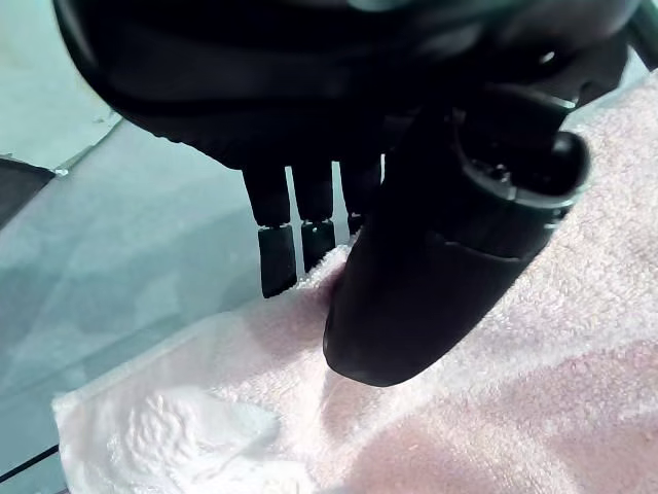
[request] What's the depth of the point at (183, 126) in this frame, in inches? Reply in plain English.
[reply] In camera coordinates, the point at (183, 126) has a depth of 2.7 inches.
[request] What distance separates the point at (364, 298) from the camera, in inches? Reply in plain English.
[reply] Seen from the camera, the point at (364, 298) lies at a depth of 2.7 inches.
[request] Find the distance between the point at (388, 140) and the camera. (in inches) Reply in plain English.
[reply] From where the picture was taken, the point at (388, 140) is about 2.8 inches away.
[request] How far do you reckon the point at (183, 126) is from the point at (404, 340), in inches? Reply in plain English.
[reply] Straight-line distance, the point at (183, 126) to the point at (404, 340): 2.7 inches.
